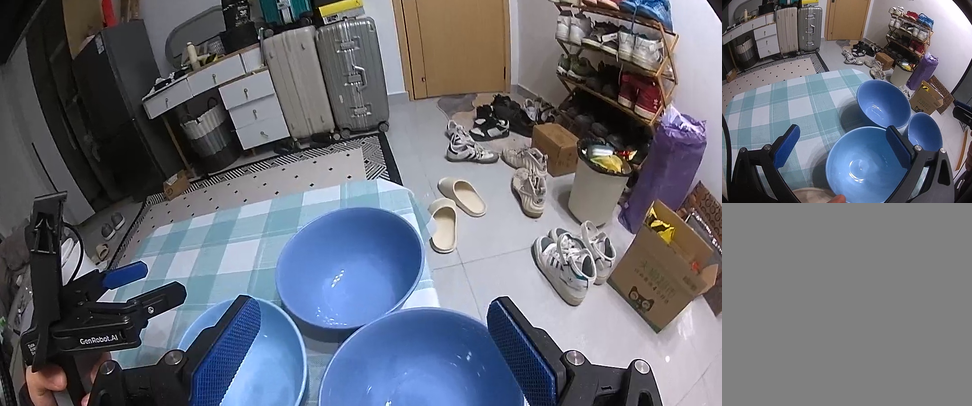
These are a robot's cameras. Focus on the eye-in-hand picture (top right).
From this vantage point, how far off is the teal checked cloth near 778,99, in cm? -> The depth is 35.6 centimetres.
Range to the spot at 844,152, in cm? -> Estimated at 24.0 centimetres.
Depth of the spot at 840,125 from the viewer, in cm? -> Close to 34.5 centimetres.
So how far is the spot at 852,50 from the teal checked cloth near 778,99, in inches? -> Estimated: 82.1 inches.
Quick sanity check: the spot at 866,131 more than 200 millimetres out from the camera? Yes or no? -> yes
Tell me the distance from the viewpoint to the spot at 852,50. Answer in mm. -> It's roughly 2062 millimetres from the lens.
